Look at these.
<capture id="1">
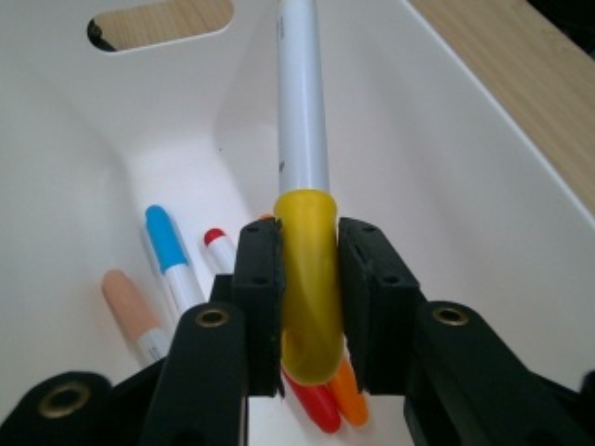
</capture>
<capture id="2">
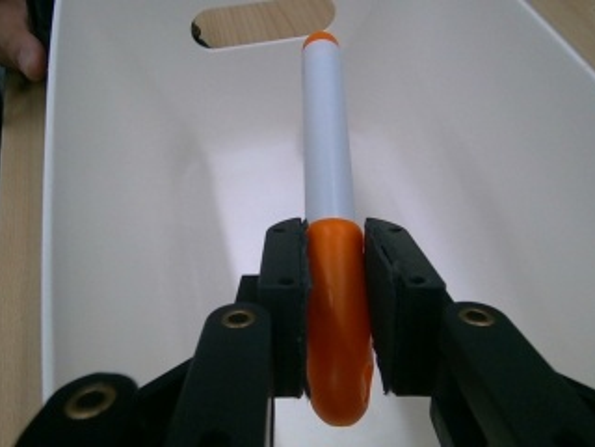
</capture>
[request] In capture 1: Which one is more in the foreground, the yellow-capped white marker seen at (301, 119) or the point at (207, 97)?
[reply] The yellow-capped white marker seen at (301, 119)
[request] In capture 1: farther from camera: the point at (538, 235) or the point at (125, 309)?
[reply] The point at (125, 309)
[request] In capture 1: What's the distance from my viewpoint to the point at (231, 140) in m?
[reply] 0.302 meters
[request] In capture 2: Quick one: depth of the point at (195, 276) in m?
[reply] 0.244 meters
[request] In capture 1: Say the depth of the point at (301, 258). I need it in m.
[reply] 0.095 meters
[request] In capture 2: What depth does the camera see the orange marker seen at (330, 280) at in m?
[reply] 0.095 meters
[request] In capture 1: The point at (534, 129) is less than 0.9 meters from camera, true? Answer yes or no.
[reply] Yes
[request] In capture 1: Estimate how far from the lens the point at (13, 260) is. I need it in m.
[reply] 0.141 meters
